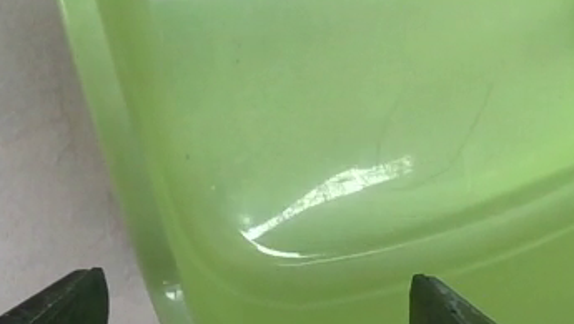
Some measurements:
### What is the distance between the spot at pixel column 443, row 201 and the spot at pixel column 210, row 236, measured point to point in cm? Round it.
About 10 cm

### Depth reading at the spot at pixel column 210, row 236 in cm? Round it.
About 26 cm

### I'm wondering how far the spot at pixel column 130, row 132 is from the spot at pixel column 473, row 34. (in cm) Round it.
About 17 cm

